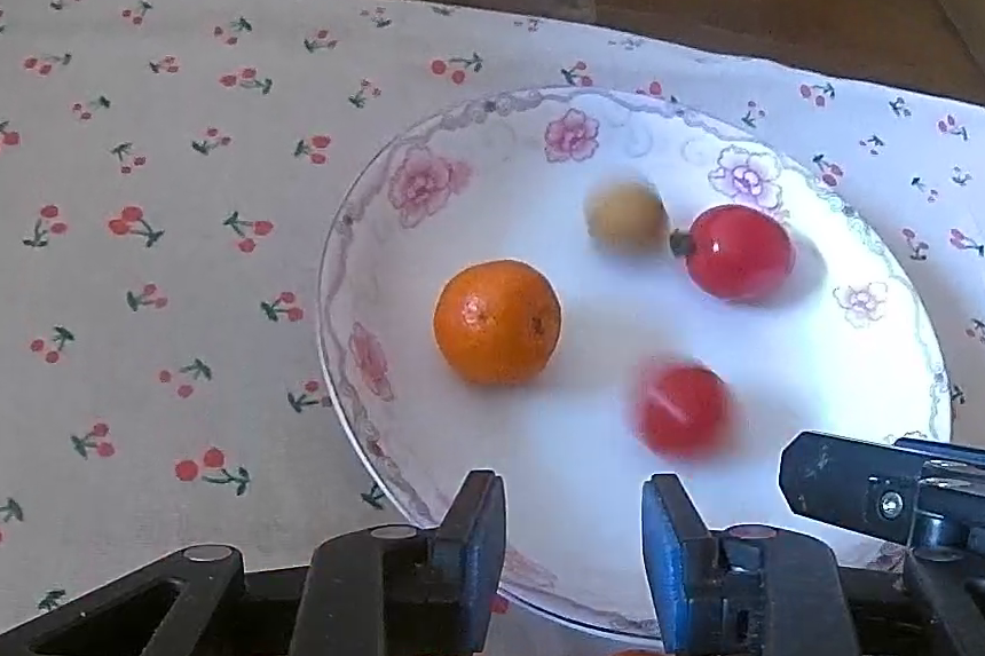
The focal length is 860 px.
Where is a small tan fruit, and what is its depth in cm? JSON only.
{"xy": [627, 213], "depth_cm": 27.5}
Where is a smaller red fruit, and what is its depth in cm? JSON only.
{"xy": [684, 408], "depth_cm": 23.6}
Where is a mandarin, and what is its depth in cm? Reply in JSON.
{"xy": [495, 322], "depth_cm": 22.1}
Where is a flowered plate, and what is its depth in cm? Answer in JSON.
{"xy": [412, 211], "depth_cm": 25.1}
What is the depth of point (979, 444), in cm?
28.2
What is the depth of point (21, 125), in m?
0.250
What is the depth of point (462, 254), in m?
0.260
